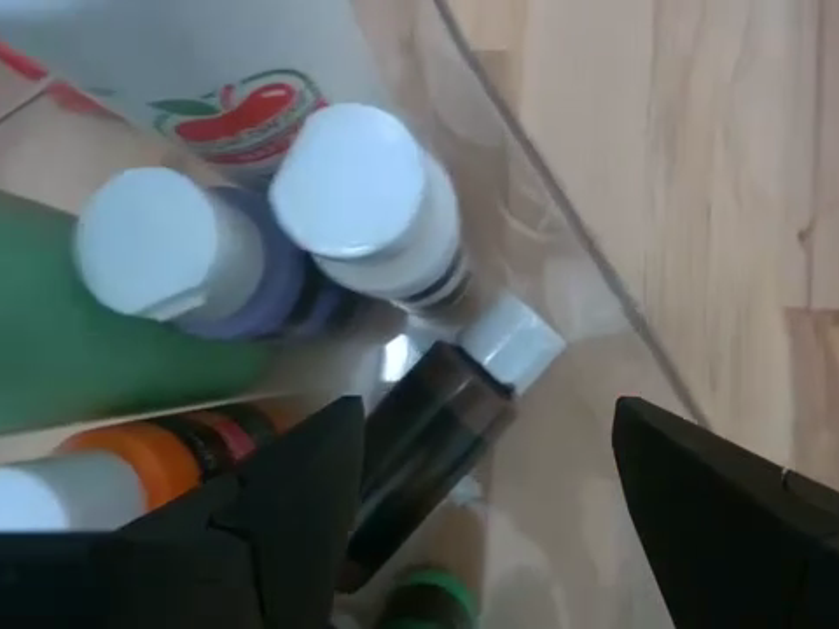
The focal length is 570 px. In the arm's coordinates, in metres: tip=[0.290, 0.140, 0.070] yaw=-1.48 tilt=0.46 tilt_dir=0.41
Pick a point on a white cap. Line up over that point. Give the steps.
White cap: at (70, 491)
Where the gripper would land: (519, 397)
Offset right in the image ≈ -0.075 m
Offset up in the image ≈ -0.012 m
Image right, in the arm's axes = (cos(yaw), sin(yaw)) = (cos(-1.48), sin(-1.48)) = (0.091, -0.996)
Image up, in the arm's axes = (-sin(yaw), cos(yaw)) = (0.996, 0.091)
Move = offset right * image right + offset up * image up = -0.075 * (0.091, -0.996) + (-0.012) * (0.996, 0.091) = (-0.019, 0.074) m
New position = tip + move = (0.290, 0.140) + (-0.019, 0.074) = (0.271, 0.214) m
Distance to move = sqrt((-0.019)^2 + 0.074^2) = 0.076 m
Already lined up (within 0.02 m)? 0.076 >= 0.02, so no
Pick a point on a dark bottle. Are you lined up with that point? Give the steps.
Dark bottle: at (439, 418)
Where the gripper would land: (519, 397)
Offset right in the image ≈ -0.020 m
Offset up in the image ≈ -0.003 m
Image right, in the arm's axes = (cos(yaw), sin(yaw)) = (cos(-1.48), sin(-1.48)) = (0.091, -0.996)
Image up, in the arm's axes = (-sin(yaw), cos(yaw)) = (0.996, 0.091)
Move = offset right * image right + offset up * image up = -0.020 * (0.091, -0.996) + (-0.003) * (0.996, 0.091) = (-0.005, 0.020) m
New position = tip + move = (0.290, 0.140) + (-0.005, 0.020) = (0.285, 0.160) m
Distance to move = sqrt((-0.005)^2 + 0.020^2) = 0.021 m
Lined up (within 0.02 m)? 0.021 >= 0.02, so no
